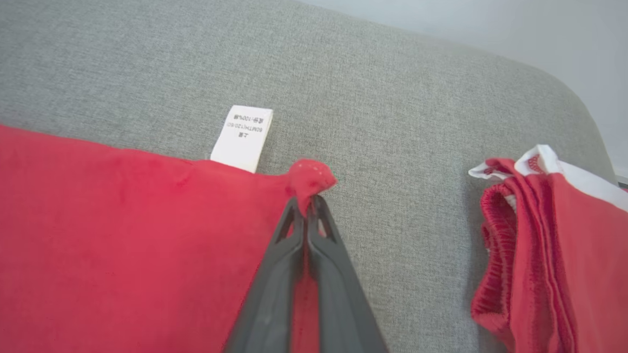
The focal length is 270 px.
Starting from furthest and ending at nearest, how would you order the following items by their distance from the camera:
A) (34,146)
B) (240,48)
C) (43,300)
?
(240,48)
(34,146)
(43,300)

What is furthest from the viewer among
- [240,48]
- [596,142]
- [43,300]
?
[596,142]

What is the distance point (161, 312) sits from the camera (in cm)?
11.3

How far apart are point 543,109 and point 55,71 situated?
1.280 feet

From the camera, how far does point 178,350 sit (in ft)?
0.353

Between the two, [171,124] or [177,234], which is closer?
[177,234]

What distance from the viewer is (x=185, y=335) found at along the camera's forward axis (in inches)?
4.34

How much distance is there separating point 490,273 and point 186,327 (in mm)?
159

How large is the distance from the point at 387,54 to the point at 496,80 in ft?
0.356

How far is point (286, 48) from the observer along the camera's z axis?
0.693 ft

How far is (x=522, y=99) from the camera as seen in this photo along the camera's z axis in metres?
0.246

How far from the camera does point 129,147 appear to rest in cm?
15.3

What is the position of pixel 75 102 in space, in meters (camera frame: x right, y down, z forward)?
(-0.145, -0.045, 0.161)

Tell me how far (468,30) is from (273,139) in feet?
1.228

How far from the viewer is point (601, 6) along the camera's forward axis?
324mm

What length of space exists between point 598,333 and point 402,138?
0.153 meters

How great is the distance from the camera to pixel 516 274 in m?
0.126

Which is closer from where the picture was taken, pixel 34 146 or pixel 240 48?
pixel 34 146

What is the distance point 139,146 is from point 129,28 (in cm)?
10.5

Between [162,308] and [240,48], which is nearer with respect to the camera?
[162,308]

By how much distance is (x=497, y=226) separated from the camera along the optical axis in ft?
0.484

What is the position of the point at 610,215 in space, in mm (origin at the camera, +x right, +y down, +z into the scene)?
(178, 23, 148)

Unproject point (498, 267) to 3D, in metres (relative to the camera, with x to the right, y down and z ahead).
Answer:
(0.102, 0.050, 0.140)
